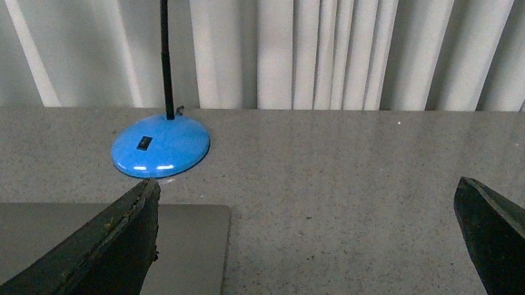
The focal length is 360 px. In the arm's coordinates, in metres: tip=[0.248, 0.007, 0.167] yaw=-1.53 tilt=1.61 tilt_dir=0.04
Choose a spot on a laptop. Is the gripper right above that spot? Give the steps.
Laptop: at (193, 258)
Spot straight below the gripper: below the picture
Gap right in the picture ≈ -0.090 m
Gap up in the picture ≈ 0.173 m
Picture right, in the arm's axes = (cos(yaw), sin(yaw)) = (cos(-1.53), sin(-1.53)) = (0.041, -0.999)
Picture up, in the arm's axes = (-sin(yaw), cos(yaw)) = (0.999, 0.041)
Move = gap right × picture right + gap up × picture up = -0.090 × (0.041, -0.999) + 0.173 × (0.999, 0.041) = (0.169, 0.097) m
New position = tip + move = (0.248, 0.007) + (0.169, 0.097) = (0.417, 0.104) m
Length of the move = √(0.169² + 0.097²) = 0.195 m
Lined up (within 0.02 m)? 0.195 ≥ 0.02, so no
